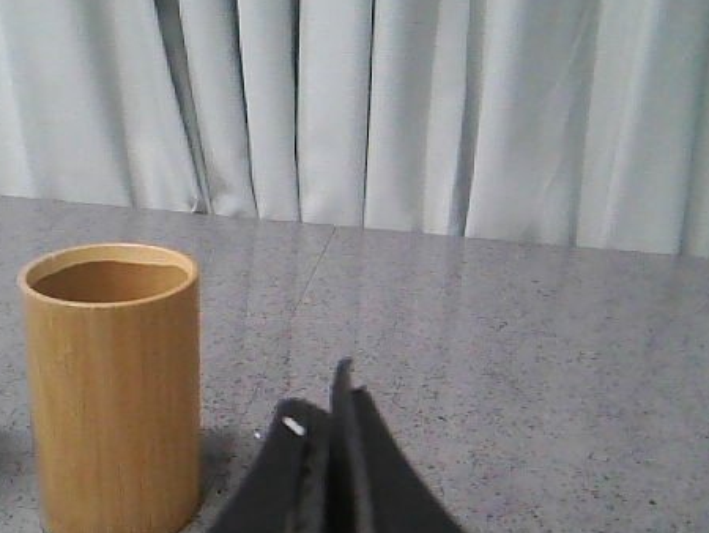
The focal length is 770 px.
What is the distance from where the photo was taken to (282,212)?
2.782ft

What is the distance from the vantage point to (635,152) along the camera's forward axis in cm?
78.1

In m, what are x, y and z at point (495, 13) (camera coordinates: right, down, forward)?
(0.134, -0.241, 0.744)

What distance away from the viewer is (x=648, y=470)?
0.462m

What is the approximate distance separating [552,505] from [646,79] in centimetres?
47.6

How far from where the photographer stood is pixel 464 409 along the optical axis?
20.18 inches

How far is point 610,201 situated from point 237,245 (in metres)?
0.380

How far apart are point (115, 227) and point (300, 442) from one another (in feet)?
2.446

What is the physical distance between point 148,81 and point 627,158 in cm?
49.7

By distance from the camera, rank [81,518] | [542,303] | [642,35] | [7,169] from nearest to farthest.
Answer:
1. [81,518]
2. [542,303]
3. [642,35]
4. [7,169]

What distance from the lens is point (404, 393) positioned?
0.525 meters

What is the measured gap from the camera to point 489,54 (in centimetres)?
76.2

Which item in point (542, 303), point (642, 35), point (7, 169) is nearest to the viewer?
point (542, 303)

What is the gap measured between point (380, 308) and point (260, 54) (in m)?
0.308

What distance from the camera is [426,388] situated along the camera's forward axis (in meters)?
0.534

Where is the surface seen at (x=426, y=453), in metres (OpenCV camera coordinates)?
(0.042, 0.110, 0.464)

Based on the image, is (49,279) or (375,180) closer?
(49,279)

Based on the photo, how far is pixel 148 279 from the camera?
0.398m

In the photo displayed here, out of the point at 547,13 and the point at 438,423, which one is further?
the point at 547,13

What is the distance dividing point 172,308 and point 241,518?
10.76 inches

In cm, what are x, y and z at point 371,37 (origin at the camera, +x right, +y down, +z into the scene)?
(1.6, -22.8, 76.8)

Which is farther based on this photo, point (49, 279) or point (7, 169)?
point (7, 169)

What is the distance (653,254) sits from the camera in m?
0.808
